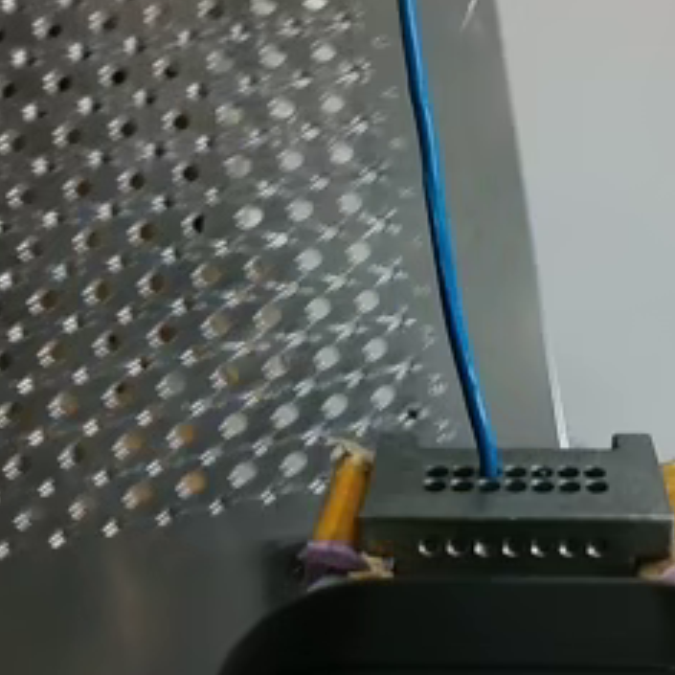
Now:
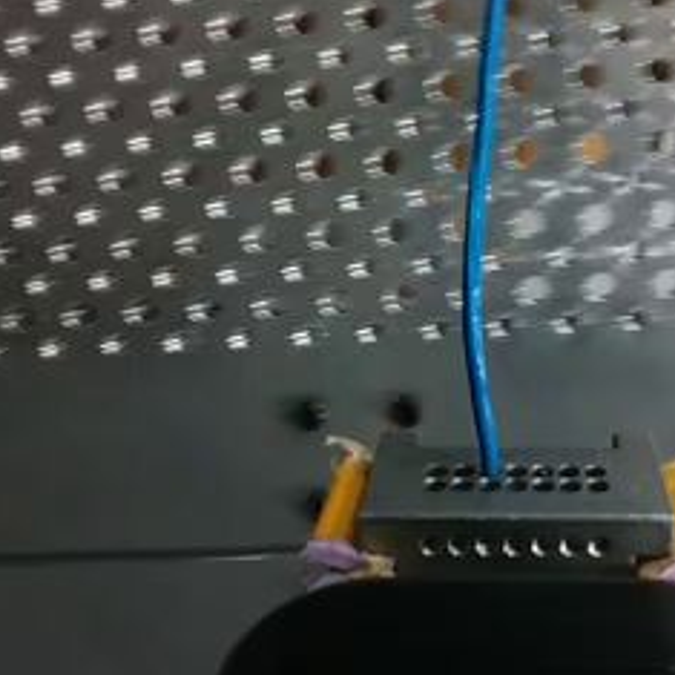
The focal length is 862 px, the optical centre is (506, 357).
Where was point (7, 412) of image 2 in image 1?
out of view
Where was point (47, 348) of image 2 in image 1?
out of view
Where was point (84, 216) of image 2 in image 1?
out of view
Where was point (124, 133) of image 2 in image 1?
out of view
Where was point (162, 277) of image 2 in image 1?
out of view
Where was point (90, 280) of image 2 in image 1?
out of view
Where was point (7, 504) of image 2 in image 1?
out of view
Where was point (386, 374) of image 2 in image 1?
out of view
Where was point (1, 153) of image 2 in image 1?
out of view
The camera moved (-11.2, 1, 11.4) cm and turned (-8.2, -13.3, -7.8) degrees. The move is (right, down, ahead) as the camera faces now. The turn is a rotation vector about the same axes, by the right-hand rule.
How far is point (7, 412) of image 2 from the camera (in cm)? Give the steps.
Match in image 1: out of view, so can't triangulate
Depth by eye ≈ 27.5 cm
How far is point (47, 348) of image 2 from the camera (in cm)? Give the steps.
Match in image 1: out of view, so can't triangulate
Depth by eye ≈ 27.1 cm
